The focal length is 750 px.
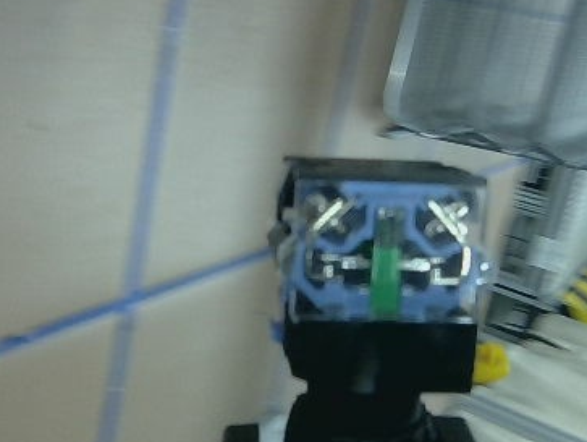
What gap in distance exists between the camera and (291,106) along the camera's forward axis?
0.579 m

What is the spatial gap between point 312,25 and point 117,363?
0.934 ft

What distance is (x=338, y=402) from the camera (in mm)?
129

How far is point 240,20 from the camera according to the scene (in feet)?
1.623

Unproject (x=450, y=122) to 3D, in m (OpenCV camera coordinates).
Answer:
(0.163, -0.102, 0.777)

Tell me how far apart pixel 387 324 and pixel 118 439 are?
1.472 ft

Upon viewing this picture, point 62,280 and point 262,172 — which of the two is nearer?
point 62,280

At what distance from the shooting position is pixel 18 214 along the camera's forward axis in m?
0.395

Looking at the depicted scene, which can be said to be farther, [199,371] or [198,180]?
[199,371]

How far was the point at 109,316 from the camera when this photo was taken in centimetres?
48.0

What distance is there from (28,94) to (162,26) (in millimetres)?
97

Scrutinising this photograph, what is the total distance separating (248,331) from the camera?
627mm

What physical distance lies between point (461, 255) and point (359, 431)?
0.114ft

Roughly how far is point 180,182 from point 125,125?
2.75 inches

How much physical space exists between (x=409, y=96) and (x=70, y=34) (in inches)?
16.09

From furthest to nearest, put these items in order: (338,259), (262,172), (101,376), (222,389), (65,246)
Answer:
(222,389)
(262,172)
(101,376)
(65,246)
(338,259)

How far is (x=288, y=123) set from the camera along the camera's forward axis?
1.910ft

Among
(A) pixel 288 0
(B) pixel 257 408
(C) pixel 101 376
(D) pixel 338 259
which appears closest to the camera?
(D) pixel 338 259

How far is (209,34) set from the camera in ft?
1.558

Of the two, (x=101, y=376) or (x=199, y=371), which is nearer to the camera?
(x=101, y=376)

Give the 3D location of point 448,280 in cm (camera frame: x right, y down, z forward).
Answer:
(2.5, 1.0, 12.3)

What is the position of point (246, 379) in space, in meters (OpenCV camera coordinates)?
(-0.040, 0.136, 0.649)

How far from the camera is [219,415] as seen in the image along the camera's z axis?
0.631 meters
